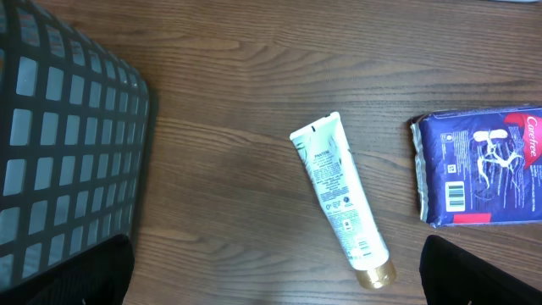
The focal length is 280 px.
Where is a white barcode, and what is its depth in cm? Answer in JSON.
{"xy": [456, 185], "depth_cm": 29.8}
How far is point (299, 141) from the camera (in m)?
0.36
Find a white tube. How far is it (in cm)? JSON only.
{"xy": [318, 140], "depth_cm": 34.7}
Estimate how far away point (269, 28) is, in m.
0.38
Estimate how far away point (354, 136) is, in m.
0.37
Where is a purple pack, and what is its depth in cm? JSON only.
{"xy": [478, 145], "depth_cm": 29.0}
